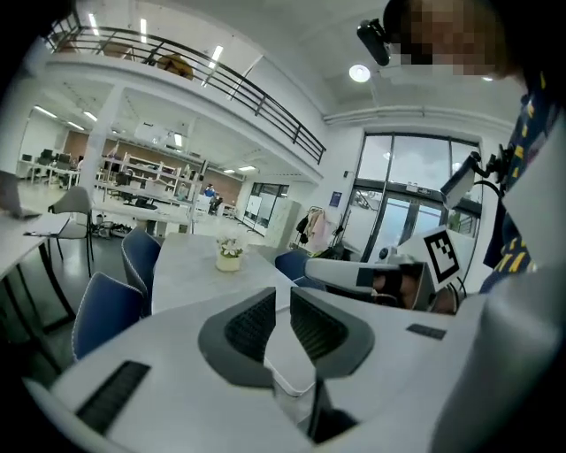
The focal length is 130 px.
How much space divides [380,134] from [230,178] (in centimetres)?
601.9

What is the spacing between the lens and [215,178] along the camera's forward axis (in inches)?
216.82

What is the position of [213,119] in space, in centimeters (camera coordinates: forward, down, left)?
(185.8, -186.8, 120.6)

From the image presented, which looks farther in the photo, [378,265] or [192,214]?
[192,214]

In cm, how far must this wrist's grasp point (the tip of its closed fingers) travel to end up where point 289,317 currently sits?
44.6

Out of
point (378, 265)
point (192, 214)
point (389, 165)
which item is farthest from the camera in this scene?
point (389, 165)

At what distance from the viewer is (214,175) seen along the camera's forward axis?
5.46 m

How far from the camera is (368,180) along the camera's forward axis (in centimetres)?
323.5

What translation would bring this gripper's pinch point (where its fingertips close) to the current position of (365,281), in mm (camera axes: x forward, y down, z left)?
(10, 6, -79)

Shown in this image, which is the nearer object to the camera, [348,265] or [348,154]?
[348,265]

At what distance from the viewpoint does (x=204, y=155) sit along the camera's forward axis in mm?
4570

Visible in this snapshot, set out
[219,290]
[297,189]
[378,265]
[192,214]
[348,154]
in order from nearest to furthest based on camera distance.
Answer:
[378,265] → [219,290] → [192,214] → [348,154] → [297,189]

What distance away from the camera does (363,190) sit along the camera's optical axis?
10.910ft

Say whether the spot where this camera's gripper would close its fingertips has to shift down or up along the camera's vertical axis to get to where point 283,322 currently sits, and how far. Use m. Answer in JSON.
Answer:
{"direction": "down", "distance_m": 0.291}

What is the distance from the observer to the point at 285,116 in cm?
291.0

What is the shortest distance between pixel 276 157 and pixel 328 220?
2130mm

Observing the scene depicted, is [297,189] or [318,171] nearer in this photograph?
[318,171]

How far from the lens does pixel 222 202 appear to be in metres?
5.91

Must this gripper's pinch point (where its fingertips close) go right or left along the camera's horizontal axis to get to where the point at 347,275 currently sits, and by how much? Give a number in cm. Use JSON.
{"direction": "right", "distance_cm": 6.2}

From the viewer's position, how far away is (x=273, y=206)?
17.194 feet

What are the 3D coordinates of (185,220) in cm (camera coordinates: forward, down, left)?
(238.6, -8.2, 195.9)

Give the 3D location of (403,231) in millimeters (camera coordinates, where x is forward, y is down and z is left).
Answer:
(2517, 154, -2841)

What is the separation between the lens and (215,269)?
63.1cm

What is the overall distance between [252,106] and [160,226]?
3.12 m

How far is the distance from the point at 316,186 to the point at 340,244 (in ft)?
6.67

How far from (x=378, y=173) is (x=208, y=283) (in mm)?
4214

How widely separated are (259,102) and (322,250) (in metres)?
3.92
